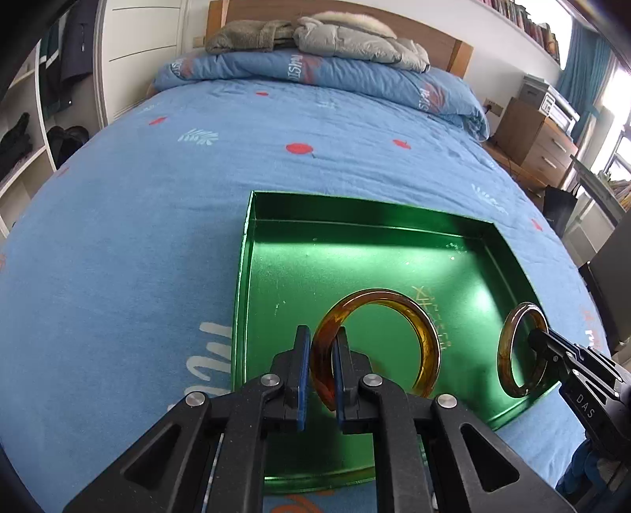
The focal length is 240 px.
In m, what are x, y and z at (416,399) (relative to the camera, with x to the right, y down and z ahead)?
(0.033, 0.045, 0.071)

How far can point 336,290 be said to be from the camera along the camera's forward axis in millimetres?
193

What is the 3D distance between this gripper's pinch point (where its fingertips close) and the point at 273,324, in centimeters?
4.9

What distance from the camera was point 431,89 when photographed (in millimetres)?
748

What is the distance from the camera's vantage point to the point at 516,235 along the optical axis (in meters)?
0.338

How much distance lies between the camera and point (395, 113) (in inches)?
25.85

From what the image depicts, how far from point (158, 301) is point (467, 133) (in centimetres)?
125.6

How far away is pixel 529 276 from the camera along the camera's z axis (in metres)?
0.271

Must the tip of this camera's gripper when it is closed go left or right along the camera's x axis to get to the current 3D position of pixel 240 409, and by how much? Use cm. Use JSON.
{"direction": "left", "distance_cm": 2.4}

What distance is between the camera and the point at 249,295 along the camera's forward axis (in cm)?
17.6

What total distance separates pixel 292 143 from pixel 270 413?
0.381 metres

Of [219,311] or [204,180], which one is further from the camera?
[204,180]

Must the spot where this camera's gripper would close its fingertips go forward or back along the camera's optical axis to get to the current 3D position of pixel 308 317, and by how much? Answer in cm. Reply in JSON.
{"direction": "forward", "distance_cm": 4.4}

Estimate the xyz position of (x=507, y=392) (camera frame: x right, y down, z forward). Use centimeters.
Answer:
(14.0, 9.3, 12.4)

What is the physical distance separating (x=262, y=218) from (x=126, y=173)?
25.9cm

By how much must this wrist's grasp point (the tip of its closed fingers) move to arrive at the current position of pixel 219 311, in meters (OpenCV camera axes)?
(-0.074, -0.004, 0.035)

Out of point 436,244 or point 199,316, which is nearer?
point 199,316

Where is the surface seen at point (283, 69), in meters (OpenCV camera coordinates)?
(-0.144, -0.775, 0.700)

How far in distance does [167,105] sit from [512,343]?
0.868m

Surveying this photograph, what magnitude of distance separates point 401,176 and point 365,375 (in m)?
0.342

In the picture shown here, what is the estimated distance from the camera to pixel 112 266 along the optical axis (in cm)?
16.7

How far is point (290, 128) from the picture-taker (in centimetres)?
40.0

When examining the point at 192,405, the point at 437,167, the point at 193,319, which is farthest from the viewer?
the point at 437,167

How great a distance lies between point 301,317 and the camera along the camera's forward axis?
173mm

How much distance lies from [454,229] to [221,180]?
0.956ft

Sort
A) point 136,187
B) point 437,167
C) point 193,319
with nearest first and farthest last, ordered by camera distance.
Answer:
1. point 193,319
2. point 136,187
3. point 437,167

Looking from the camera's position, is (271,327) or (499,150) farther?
(499,150)
